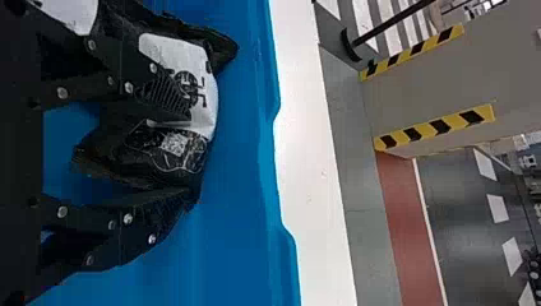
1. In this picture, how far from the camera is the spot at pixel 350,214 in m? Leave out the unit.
1.7
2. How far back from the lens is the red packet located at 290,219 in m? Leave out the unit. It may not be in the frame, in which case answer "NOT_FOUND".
NOT_FOUND
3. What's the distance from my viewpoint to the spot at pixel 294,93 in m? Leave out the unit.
0.3
